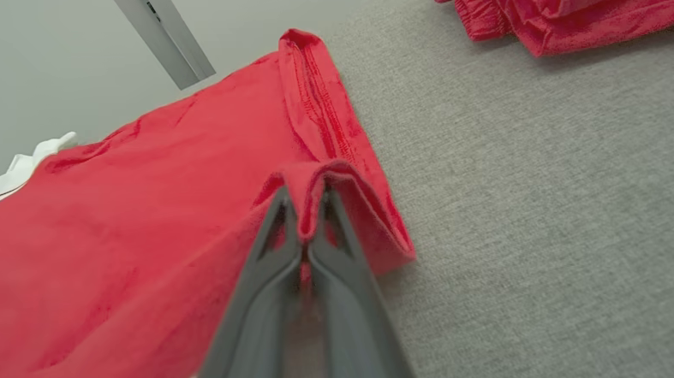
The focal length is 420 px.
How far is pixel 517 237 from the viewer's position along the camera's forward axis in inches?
6.64

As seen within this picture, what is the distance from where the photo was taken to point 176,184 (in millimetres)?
260

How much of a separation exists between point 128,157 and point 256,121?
4.35 inches

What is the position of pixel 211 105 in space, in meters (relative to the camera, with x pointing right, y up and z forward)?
(-0.099, 0.066, 0.324)

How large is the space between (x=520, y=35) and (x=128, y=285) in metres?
0.244

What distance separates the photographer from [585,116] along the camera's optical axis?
19.5 cm

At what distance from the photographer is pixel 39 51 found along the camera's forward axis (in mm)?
621

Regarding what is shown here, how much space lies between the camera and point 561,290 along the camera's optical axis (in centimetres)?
15.2

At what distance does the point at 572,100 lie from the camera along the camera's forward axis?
0.203 meters

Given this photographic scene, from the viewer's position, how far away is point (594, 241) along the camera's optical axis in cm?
15.9

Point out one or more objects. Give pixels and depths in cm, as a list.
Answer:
- garment (85, 242): 24.9 cm

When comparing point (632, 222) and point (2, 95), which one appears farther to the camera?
point (2, 95)

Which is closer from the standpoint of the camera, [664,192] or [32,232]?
[664,192]

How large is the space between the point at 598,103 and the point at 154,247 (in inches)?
9.06

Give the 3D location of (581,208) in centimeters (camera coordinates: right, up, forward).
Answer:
(9.1, -0.7, 16.8)

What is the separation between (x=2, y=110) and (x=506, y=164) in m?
0.822

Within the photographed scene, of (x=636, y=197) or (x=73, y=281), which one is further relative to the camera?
(x=73, y=281)

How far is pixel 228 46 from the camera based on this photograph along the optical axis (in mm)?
677
